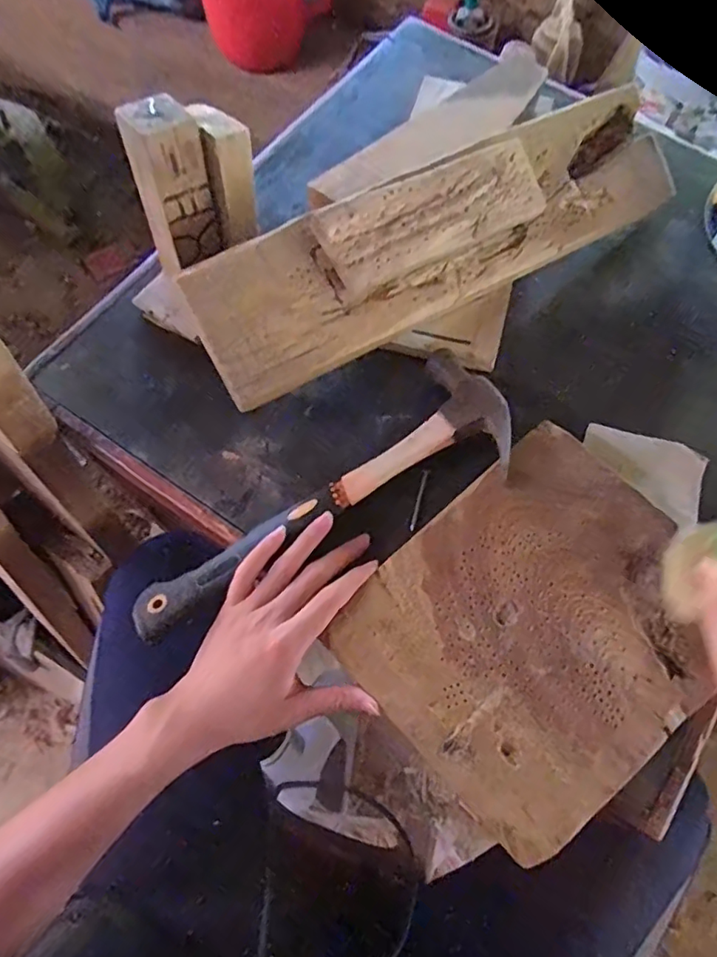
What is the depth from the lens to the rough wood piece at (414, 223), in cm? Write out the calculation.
Edge pixels: (316, 263), (528, 159)
Physical size across the view ≈ 18.8 cm
Size in pixels = sqrt((528 - 316)^2 + (263 - 159)^2) = 236 px
Focal length ≈ 550 px
Distance = focal length * physical size / size in pixels = 550 * 18.8 / 236 = 43.8 cm
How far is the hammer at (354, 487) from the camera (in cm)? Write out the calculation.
Edge pixels: (134, 605), (511, 418)
Physical size across the view ≈ 33.6 cm
Size in pixels = sqrt((511 - 134)^2 + (605 - 418)^2) = 421 px
Distance = focal length * physical size / size in pixels = 550 * 33.6 / 421 = 43.9 cm
